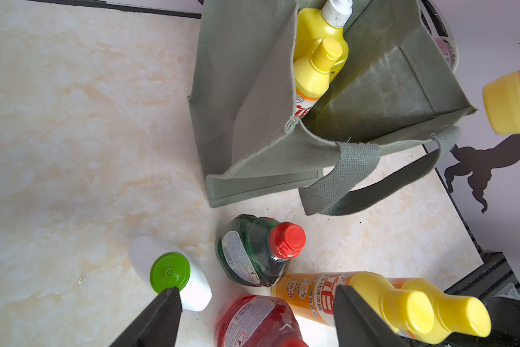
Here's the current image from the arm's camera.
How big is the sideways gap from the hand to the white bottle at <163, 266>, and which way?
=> 67 millimetres left
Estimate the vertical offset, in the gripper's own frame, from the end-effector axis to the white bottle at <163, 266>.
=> 43 millimetres down
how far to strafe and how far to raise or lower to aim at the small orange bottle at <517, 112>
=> 238 millimetres right / 41 millimetres up
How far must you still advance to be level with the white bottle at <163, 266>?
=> around 56 millimetres
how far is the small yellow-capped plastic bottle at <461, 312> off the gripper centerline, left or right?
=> 174 millimetres right
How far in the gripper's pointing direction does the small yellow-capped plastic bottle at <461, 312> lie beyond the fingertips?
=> around 58 millimetres
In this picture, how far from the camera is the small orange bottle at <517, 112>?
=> around 205 millimetres
